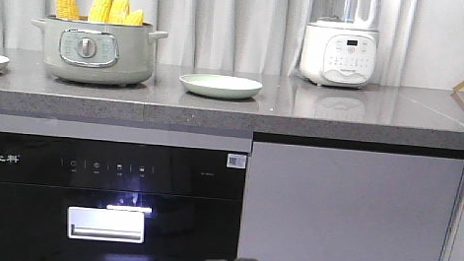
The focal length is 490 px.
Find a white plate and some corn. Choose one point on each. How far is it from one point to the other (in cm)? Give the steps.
White plate: pixel (248, 90), depth: about 108.8 cm
Corn: pixel (67, 9), depth: about 110.4 cm
Difference in the image plane: about 44.4 cm
Depth difference = 110.4 - 108.8 = 1.6 cm
Total distance = sqrt(difference in the image plane^2 + depth difference^2) = sqrt(44.4^2 + 1.6^2) = 44.4 cm
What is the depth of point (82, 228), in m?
1.08
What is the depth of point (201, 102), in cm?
103.1
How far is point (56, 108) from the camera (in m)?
0.97
